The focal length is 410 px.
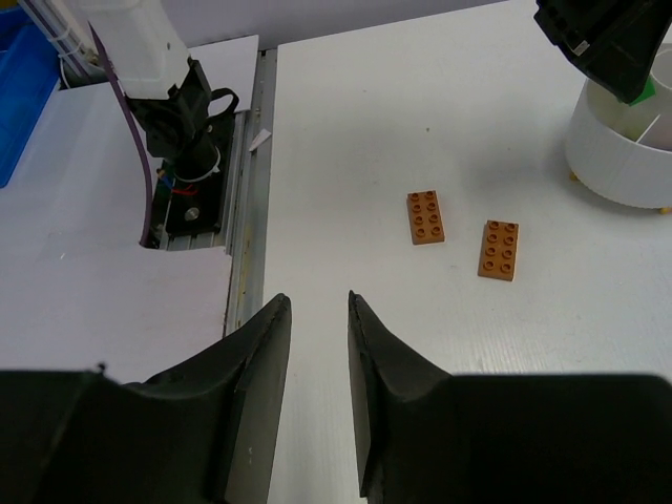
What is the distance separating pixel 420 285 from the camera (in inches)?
16.49

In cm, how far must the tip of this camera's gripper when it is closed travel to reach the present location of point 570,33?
27.2

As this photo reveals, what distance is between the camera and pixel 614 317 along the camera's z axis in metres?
0.369

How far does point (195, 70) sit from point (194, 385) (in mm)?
454

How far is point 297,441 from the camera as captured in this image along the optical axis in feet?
1.197

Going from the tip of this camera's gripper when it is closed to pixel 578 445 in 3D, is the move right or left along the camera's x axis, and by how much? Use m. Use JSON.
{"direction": "right", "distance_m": 0.024}

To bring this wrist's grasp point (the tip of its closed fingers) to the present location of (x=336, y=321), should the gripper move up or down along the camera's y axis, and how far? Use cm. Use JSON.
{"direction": "down", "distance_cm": 4.8}

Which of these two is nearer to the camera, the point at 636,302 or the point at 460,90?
the point at 636,302

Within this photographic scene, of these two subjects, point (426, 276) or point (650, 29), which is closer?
point (650, 29)

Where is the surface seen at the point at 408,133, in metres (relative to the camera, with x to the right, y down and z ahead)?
(0.093, -0.160, 0.527)

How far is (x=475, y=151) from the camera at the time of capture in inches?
19.44

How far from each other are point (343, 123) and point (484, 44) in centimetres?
24.2

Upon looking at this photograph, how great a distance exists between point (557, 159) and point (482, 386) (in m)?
0.511

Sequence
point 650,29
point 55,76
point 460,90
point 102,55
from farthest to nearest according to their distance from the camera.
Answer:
point 55,76, point 460,90, point 102,55, point 650,29

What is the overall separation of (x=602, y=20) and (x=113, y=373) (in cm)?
52.1

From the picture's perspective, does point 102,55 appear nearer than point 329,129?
Yes

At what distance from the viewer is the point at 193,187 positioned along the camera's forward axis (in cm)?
52.8

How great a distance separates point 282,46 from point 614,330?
2.041 feet

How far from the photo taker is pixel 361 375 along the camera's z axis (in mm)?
85

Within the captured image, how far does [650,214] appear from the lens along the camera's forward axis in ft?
1.353

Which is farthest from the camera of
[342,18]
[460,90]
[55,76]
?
[55,76]

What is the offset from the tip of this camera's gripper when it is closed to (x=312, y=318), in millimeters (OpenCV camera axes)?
(-18, 45, 273)

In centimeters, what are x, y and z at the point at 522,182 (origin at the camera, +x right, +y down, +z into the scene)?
(20.9, -8.5, 45.9)

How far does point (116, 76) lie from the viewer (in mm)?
403

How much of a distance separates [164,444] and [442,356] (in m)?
0.358

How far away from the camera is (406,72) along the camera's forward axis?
23.17 inches

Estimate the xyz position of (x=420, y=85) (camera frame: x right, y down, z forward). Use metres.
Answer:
(0.117, -0.240, 0.569)
